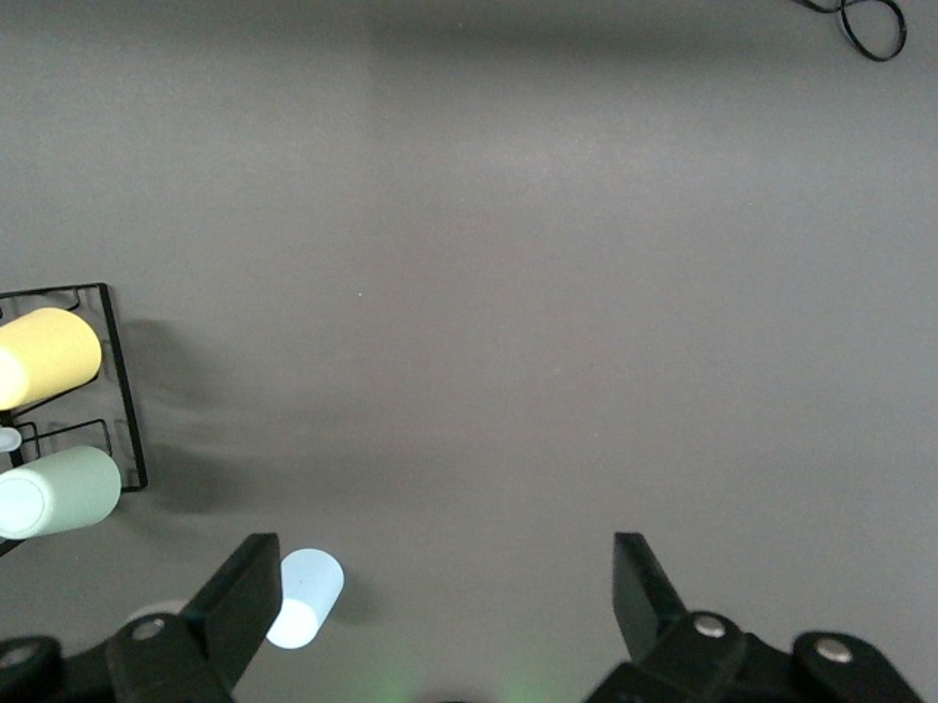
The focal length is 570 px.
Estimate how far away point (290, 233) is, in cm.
57.1
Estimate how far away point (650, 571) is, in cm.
12.5
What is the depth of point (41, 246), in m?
0.567
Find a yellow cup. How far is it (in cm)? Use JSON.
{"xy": [50, 350], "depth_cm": 47.0}
